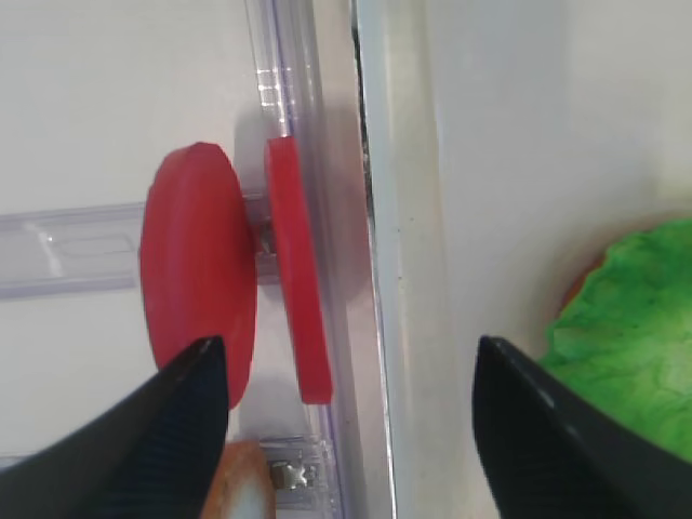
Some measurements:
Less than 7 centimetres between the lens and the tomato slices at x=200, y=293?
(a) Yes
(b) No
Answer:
b
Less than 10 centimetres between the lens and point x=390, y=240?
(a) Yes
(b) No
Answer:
b
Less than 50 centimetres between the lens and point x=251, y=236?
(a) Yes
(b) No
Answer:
a
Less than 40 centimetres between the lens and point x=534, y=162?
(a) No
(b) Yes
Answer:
b
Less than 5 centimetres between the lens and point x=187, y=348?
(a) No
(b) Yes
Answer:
a
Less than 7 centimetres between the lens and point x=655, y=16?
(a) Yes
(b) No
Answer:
b
